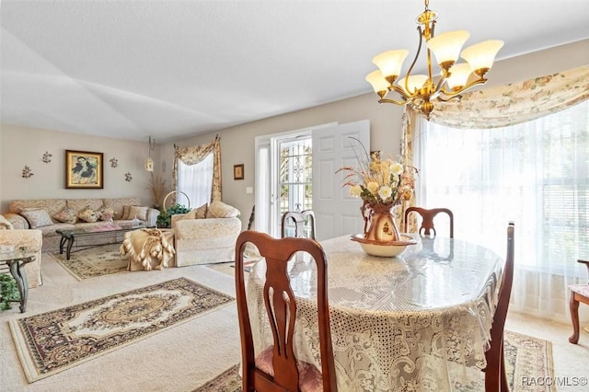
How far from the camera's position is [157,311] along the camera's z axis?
249cm

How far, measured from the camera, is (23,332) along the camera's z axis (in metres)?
2.09

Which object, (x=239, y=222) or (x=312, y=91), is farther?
(x=239, y=222)

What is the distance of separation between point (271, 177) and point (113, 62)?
2610 millimetres

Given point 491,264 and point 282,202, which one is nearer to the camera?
point 491,264

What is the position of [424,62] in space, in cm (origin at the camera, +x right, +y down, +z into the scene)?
(128, -132, 268)

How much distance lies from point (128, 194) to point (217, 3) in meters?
6.04

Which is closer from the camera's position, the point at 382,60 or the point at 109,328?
the point at 382,60

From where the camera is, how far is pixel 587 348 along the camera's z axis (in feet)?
6.37

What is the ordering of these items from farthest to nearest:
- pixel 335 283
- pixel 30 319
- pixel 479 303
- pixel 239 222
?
pixel 239 222 → pixel 30 319 → pixel 335 283 → pixel 479 303

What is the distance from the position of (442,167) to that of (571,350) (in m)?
1.77

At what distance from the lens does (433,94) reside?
166 centimetres

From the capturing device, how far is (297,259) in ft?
5.07

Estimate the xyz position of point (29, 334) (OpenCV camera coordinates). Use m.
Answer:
(-2.01, 1.05, 2.07)

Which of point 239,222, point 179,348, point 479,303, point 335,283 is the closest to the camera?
point 479,303

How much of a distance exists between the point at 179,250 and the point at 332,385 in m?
3.52

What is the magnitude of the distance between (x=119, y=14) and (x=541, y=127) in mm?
3611

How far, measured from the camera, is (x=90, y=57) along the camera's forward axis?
9.03 feet

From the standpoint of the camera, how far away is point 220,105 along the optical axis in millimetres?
4074

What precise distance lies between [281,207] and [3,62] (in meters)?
3.77

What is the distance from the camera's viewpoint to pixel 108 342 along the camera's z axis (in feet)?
6.50

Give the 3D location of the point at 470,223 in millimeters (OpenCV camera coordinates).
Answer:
(1805, 278, 2785)

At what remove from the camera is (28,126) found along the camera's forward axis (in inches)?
205
